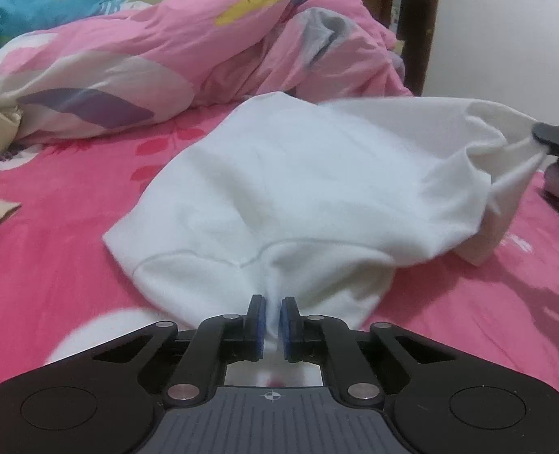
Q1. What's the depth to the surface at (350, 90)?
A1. 0.551 meters

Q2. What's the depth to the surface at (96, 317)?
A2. 0.157 meters

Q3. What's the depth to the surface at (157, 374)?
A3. 0.072 meters

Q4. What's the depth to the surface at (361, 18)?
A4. 0.622 meters

